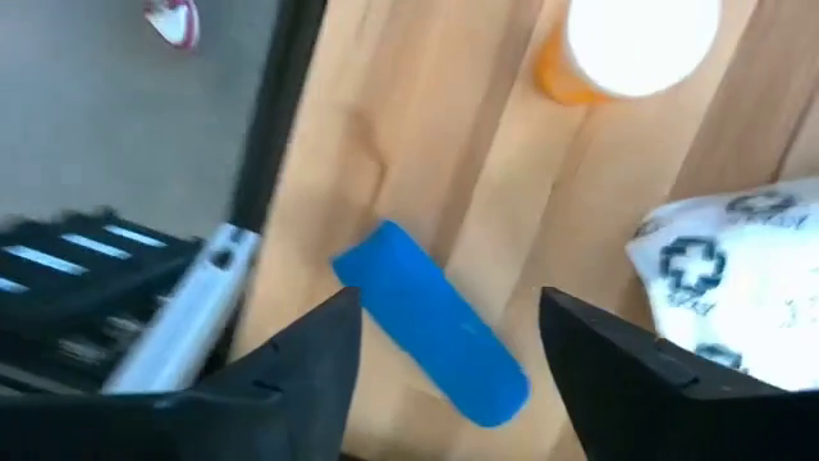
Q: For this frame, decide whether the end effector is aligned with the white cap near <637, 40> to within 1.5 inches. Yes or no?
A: No
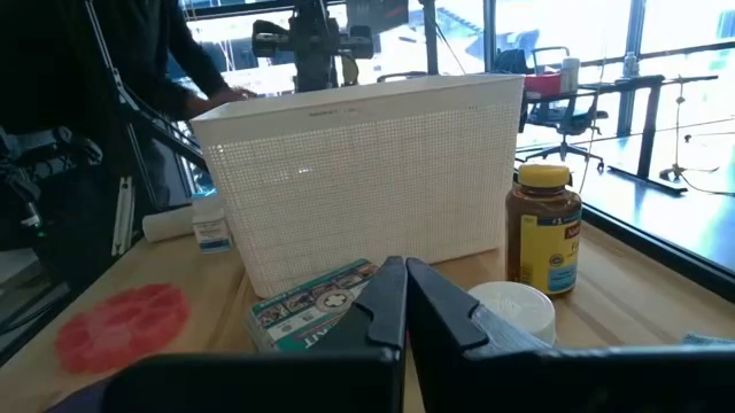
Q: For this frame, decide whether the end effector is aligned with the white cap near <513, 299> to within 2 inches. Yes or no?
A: No
